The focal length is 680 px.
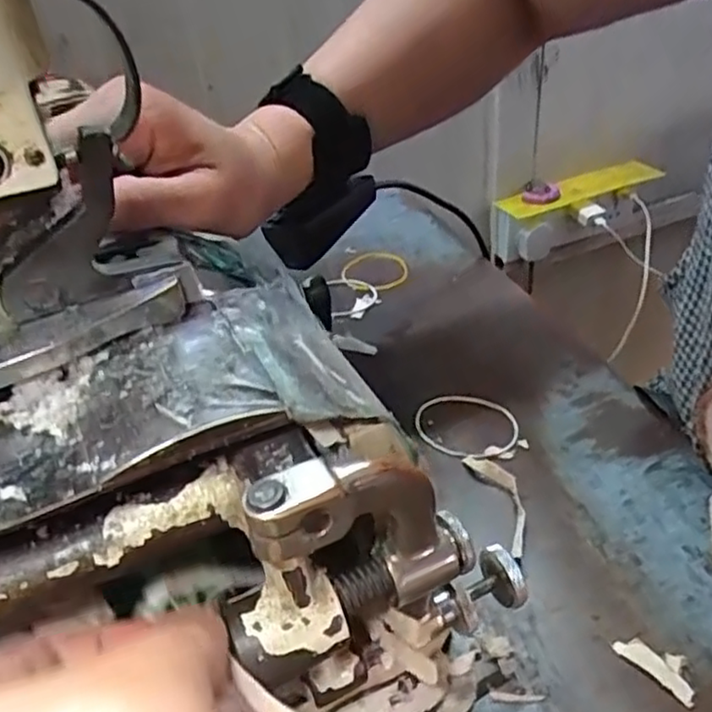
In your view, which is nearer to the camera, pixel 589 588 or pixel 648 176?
pixel 589 588

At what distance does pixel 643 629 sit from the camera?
272 mm

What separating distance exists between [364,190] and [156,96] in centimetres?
15.1

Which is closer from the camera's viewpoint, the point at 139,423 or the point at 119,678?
the point at 119,678

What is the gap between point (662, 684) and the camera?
25.4cm

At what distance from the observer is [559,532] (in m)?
0.317

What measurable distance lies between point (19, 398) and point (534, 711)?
0.682ft

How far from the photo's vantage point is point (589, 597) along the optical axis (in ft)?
0.942

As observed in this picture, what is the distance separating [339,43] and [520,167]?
66.9 cm

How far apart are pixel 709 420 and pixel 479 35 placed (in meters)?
0.232

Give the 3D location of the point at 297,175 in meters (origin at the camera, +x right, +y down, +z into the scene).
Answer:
(-0.028, -0.088, 0.330)

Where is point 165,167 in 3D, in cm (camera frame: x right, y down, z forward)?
(-7.7, -7.7, 28.0)

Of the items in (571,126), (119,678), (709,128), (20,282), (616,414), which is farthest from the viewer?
(709,128)

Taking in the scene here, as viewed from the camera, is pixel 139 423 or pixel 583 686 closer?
pixel 139 423

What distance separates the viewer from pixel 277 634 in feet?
0.651

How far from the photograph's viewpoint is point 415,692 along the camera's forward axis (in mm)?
256

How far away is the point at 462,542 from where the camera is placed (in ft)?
0.750

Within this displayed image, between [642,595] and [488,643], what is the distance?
7.2cm

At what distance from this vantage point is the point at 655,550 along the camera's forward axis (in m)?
0.303

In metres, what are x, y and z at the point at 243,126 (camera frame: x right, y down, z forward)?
(-0.054, -0.111, 0.330)

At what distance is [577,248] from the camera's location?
3.540 feet

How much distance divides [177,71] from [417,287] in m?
0.392

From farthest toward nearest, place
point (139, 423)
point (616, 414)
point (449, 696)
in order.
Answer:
point (616, 414) → point (449, 696) → point (139, 423)
